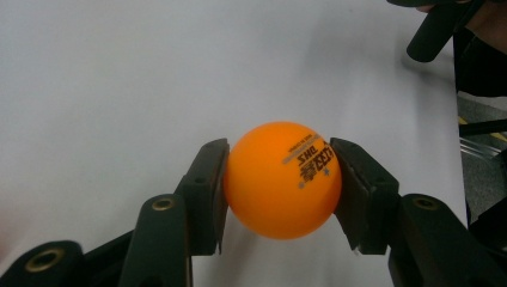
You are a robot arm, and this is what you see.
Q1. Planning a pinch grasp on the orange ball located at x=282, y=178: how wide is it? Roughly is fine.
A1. 0.03 m

